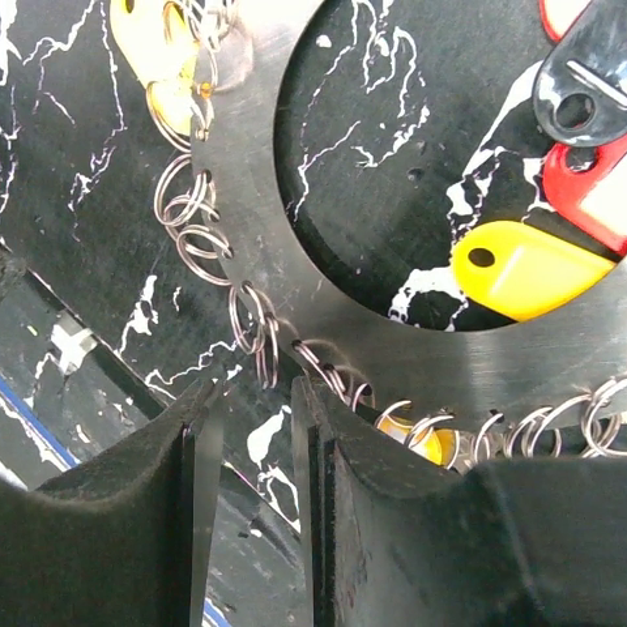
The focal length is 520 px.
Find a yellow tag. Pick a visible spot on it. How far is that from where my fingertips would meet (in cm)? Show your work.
Where the fingertips would meet: pixel (240, 376), depth ≈ 14.9 cm
Yellow tag: pixel (519, 271), depth ≈ 11.8 cm
Ahead = object depth - fingertip depth = 11.8 - 14.9 = -3.1 cm
Right of the fingertips ≈ 6.6 cm
Down from the fingertips ≈ -2.8 cm
Distance = √(ahead² + right² + down²) = √((-3.1)² + 6.6² + (-2.8)²) = 7.8 cm
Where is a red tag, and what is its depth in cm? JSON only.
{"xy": [611, 201], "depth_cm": 10.7}
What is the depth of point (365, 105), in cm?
12.6
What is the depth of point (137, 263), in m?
0.184
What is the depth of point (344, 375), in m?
0.155
